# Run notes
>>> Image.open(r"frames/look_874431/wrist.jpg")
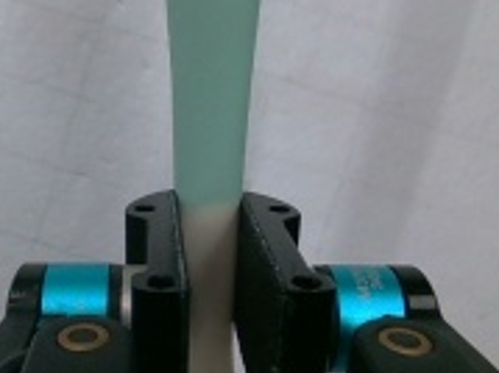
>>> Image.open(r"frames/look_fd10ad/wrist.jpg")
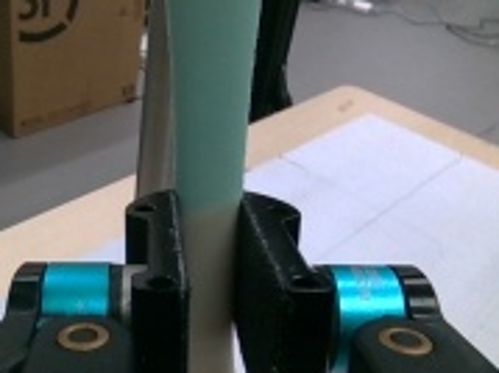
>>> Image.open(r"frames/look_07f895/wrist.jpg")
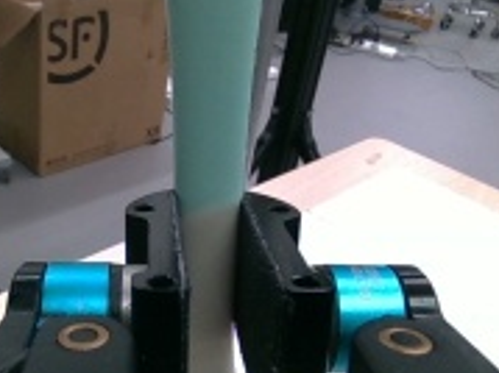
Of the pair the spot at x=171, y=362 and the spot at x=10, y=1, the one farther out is the spot at x=10, y=1.
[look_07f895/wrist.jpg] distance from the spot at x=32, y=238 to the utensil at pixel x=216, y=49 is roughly 1610 mm
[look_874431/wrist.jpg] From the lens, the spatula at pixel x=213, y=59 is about 86 mm away.
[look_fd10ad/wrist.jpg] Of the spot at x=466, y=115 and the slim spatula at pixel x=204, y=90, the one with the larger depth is the spot at x=466, y=115.
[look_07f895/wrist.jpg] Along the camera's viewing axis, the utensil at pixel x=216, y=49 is 85 mm out.
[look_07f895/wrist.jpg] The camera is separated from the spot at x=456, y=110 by 2967 mm.
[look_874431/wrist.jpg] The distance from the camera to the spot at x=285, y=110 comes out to 162 mm.
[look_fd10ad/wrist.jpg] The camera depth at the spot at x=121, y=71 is 2060 mm.
